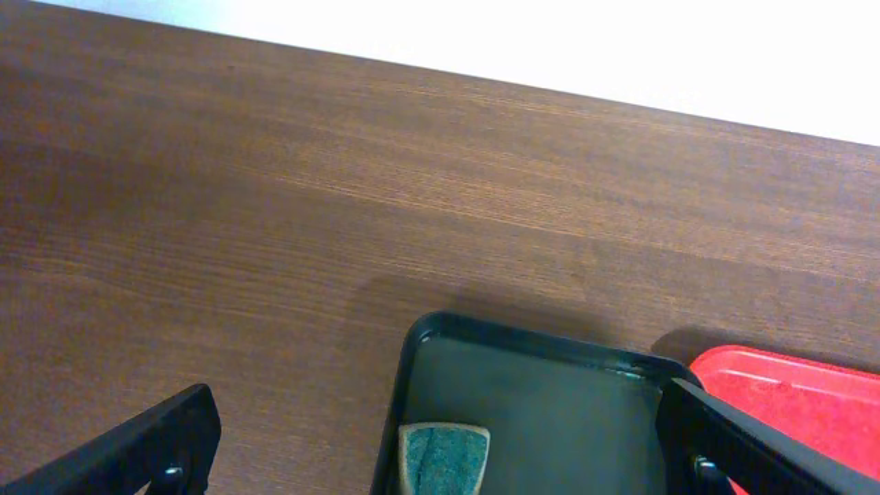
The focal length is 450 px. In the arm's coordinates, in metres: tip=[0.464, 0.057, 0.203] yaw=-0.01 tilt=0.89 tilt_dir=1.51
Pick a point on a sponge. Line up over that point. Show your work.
Sponge: at (443, 458)
Spot straight below the gripper: (418, 438)
Offset right in the image ~ 0.015 m
Offset up in the image ~ -0.011 m
Image right, in the arm's axes = (cos(yaw), sin(yaw)) = (cos(-0.01), sin(-0.01)) = (1.000, -0.010)
Image up, in the arm's axes = (-sin(yaw), cos(yaw)) = (0.010, 1.000)
Move = offset right * image right + offset up * image up = 0.015 * (1.000, -0.010) + (-0.011) * (0.010, 1.000) = (0.015, -0.011) m
New position = tip + move = (0.464, 0.057) + (0.015, -0.011) = (0.479, 0.046) m
Length of the move = sqrt(0.015**2 + (-0.011)**2) = 0.019 m
Lined up already (within 0.02 m)? 0.019 < 0.02, so yes
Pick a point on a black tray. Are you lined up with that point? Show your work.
Black tray: at (550, 414)
Spot straight below the gripper: (418, 438)
Offset right in the image ~ 0.088 m
Offset up in the image ~ 0.017 m
Image right, in the arm's axes = (cos(yaw), sin(yaw)) = (cos(-0.01), sin(-0.01)) = (1.000, -0.010)
Image up, in the arm's axes = (-sin(yaw), cos(yaw)) = (0.010, 1.000)
Move = offset right * image right + offset up * image up = 0.088 * (1.000, -0.010) + 0.017 * (0.010, 1.000) = (0.088, 0.016) m
New position = tip + move = (0.464, 0.057) + (0.088, 0.016) = (0.552, 0.073) m
Length of the move = sqrt(0.088**2 + 0.016**2) = 0.089 m
Lined up (within 0.02 m)? 0.089 >= 0.02, so no
